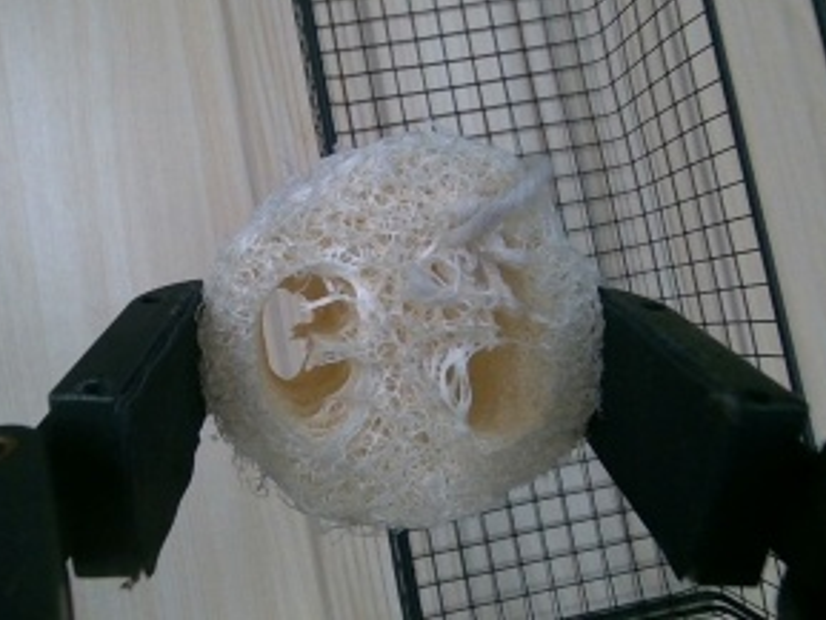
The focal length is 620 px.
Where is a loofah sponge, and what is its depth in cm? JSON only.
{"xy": [401, 315], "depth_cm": 8.2}
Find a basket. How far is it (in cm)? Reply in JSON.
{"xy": [530, 41], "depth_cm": 30.1}
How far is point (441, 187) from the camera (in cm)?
8.3
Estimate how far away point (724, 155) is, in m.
0.300
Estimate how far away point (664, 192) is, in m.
0.296
